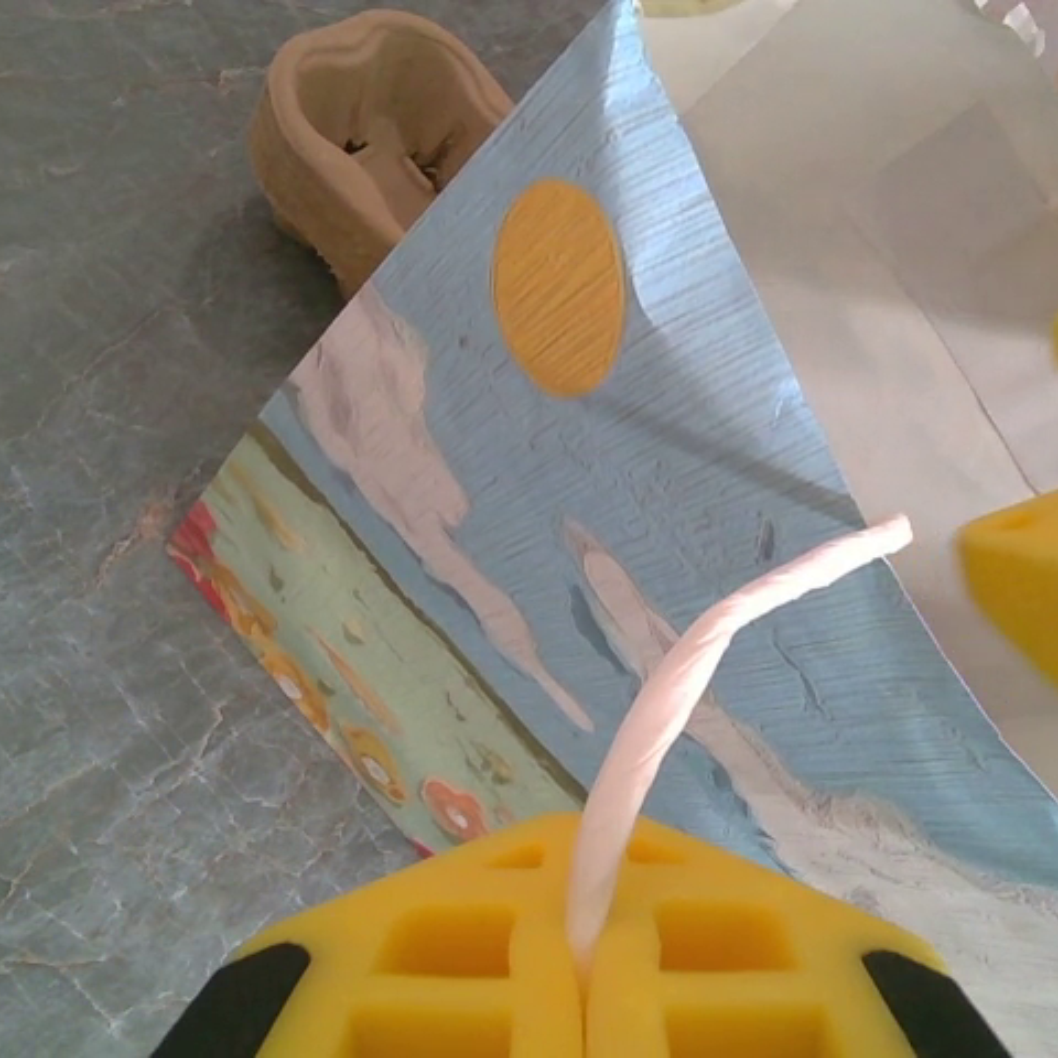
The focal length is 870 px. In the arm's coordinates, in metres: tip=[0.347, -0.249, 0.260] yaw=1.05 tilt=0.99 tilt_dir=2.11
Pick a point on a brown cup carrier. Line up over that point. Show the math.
Brown cup carrier: pixel (378, 104)
Going straight down, the gripper lands at: (139, 861)
Offset right in the image ≈ 0.034 m
Offset up in the image ≈ 0.295 m
Image right, in the arm's axes = (cos(yaw), sin(yaw)) = (cos(1.05), sin(1.05)) = (0.498, 0.867)
Image up, in the arm's axes = (-sin(yaw), cos(yaw)) = (-0.867, 0.498)
Move = offset right × image right + offset up × image up = 0.034 × (0.498, 0.867) + 0.295 × (-0.867, 0.498) = (-0.239, 0.176) m
New position = tip + move = (0.347, -0.249) + (-0.239, 0.176) = (0.108, -0.073) m
Length of the move = √((-0.239)² + 0.176²) = 0.297 m
Lined up before the move (within 0.02 m)? 0.297 ≥ 0.02, so no
